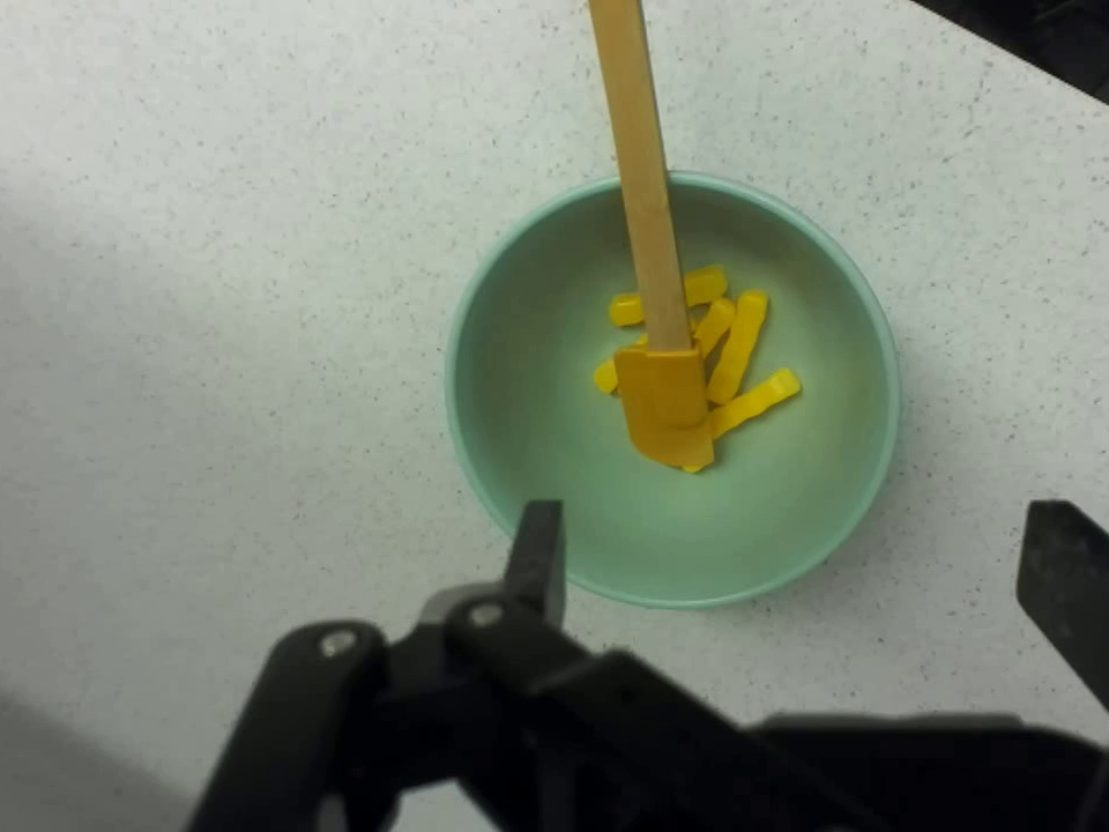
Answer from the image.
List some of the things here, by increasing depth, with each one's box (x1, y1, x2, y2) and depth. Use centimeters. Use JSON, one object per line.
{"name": "orange spatula", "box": [589, 0, 714, 467], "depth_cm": 35.3}
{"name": "yellow plastic object", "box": [706, 290, 768, 404], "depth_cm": 35.7}
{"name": "yellow plastic object", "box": [609, 265, 728, 326], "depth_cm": 35.7}
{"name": "yellow plastic object", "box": [694, 297, 737, 358], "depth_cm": 36.1}
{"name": "yellow plastic object", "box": [615, 346, 714, 467], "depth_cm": 36.2}
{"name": "yellow plastic object", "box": [684, 369, 802, 473], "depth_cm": 36.5}
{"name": "green bowl", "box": [446, 173, 901, 608], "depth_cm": 36.9}

